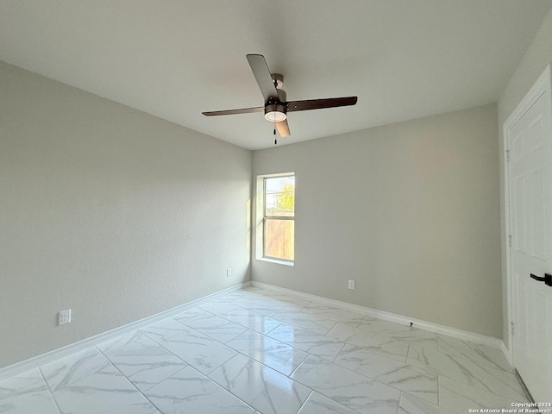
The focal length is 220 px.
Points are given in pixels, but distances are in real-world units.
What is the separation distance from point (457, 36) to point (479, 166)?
143 centimetres

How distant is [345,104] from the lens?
1621 millimetres

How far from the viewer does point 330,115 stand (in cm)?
260

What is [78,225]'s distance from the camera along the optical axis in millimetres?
2129

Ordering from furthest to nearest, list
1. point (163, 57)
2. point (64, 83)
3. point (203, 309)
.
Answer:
1. point (203, 309)
2. point (64, 83)
3. point (163, 57)

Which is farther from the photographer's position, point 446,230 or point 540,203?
point 446,230

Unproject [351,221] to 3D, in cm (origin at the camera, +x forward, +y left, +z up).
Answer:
(309, -105, -20)

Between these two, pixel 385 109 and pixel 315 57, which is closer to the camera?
pixel 315 57

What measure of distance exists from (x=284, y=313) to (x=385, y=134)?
266cm

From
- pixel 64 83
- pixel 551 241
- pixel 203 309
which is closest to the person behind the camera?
pixel 551 241

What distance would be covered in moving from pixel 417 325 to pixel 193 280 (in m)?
2.86

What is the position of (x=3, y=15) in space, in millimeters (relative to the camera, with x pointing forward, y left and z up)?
(1345, 1647, 1152)

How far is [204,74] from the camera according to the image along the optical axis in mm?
1893

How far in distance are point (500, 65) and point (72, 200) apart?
12.5ft

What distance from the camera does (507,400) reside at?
1.55m

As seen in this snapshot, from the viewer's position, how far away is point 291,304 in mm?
3240

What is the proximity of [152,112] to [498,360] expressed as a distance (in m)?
4.31

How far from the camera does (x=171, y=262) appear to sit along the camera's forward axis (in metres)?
2.86

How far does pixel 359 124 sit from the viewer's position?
2.88 m

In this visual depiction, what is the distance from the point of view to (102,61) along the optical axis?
1753 mm

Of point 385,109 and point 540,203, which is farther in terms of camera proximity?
point 385,109

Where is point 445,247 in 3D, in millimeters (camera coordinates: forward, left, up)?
(2473, -1880, -445)

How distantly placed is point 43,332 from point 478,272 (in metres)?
4.12
